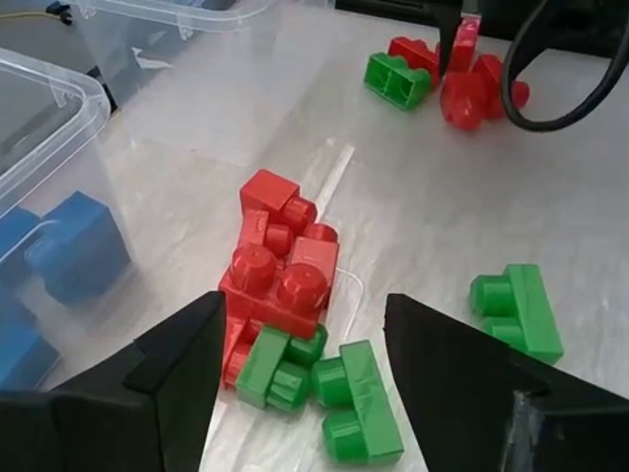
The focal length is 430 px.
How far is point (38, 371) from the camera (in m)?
0.278
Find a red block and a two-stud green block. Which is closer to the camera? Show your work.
Red block: pixel (406, 47), depth ≈ 45.7 cm
Two-stud green block: pixel (363, 441), depth ≈ 22.7 cm
Comparison: 22.7 < 45.7
Closer to the camera: two-stud green block
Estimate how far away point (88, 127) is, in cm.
21.1
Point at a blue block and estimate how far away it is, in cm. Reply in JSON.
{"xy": [77, 256], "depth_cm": 27.6}
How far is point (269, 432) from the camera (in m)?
0.261
